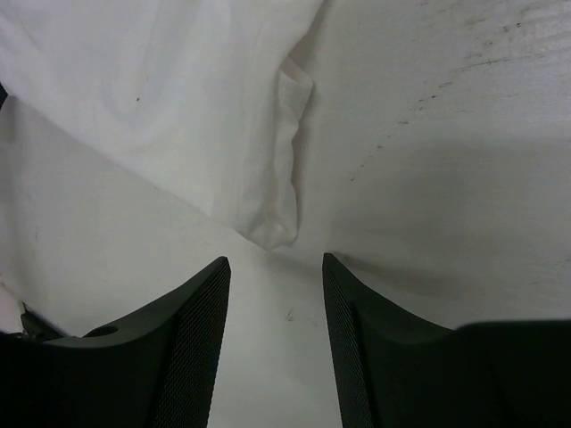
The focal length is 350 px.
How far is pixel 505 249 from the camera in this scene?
0.363ft

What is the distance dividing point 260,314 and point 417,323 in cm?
12.4

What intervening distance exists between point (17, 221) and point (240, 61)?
0.424 m

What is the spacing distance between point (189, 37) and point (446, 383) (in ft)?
0.605

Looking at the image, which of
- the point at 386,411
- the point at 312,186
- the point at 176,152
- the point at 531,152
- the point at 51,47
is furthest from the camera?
the point at 51,47

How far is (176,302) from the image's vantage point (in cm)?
9.5

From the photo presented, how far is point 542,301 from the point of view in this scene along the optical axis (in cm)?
10.8

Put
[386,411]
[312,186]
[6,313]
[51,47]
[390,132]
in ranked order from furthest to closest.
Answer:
[6,313] → [51,47] → [312,186] → [390,132] → [386,411]

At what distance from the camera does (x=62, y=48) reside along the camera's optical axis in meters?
0.257

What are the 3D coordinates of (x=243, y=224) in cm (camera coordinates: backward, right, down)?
(-17.5, -2.2, 0.4)

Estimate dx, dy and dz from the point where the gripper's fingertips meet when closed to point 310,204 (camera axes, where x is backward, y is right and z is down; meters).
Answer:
(-0.004, 0.015, -0.025)

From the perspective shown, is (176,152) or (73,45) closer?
(176,152)

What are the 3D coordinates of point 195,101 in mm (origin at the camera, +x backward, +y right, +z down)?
(-182, -47, -60)

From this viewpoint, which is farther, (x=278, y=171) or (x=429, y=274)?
(x=278, y=171)

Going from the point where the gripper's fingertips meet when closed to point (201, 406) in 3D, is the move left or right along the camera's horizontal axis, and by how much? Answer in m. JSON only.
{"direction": "left", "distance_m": 0.020}

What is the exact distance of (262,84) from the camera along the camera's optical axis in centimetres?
15.3

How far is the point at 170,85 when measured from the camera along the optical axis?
190 mm

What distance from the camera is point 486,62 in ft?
0.335

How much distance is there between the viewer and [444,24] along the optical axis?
0.349 ft

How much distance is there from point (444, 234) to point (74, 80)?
0.273 m

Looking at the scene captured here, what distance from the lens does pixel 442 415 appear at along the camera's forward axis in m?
0.043

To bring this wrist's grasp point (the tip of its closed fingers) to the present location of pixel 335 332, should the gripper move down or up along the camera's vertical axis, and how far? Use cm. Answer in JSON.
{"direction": "down", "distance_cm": 1.7}

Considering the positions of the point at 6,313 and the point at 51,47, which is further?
the point at 6,313

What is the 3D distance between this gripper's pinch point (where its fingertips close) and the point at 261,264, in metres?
0.033

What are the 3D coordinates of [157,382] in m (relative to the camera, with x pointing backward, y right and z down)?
(-0.069, -0.026, 0.033)

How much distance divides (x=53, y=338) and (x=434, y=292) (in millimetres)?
465

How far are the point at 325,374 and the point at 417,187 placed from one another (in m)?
0.105
